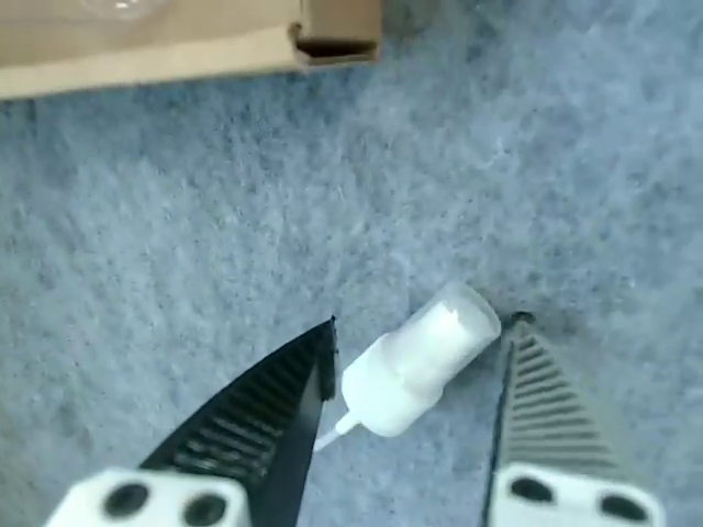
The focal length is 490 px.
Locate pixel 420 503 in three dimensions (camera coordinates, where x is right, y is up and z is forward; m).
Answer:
(0.022, -0.075, 0.156)

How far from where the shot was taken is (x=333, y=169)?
12.7 centimetres

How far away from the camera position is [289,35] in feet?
0.25

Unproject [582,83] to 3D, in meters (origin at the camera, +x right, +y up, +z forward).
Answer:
(0.047, 0.036, 0.101)

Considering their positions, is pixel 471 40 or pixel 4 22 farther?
pixel 4 22

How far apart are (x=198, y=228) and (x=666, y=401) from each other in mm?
132

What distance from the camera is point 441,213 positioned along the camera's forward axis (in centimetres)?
12.1

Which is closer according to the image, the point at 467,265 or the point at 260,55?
the point at 260,55

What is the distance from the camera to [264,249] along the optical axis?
145 millimetres

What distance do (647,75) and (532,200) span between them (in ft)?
0.10

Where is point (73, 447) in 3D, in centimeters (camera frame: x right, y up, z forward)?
(-12.4, -8.2, 22.3)

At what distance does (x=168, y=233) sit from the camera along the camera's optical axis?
0.16m

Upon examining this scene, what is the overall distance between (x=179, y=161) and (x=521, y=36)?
9.7 centimetres

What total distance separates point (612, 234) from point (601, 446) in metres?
0.05

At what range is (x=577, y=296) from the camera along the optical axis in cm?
11.5

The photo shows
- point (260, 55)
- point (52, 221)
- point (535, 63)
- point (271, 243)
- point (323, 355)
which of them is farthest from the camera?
point (52, 221)

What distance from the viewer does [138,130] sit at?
146 mm

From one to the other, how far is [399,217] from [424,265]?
0.01m

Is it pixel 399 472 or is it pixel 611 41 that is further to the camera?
pixel 399 472

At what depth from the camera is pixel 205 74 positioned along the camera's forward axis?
88 mm

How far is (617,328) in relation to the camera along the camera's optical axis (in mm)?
115

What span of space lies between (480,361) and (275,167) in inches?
2.97

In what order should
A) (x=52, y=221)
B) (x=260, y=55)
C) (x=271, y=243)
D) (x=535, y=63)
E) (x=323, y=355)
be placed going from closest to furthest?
(x=260, y=55)
(x=535, y=63)
(x=323, y=355)
(x=271, y=243)
(x=52, y=221)
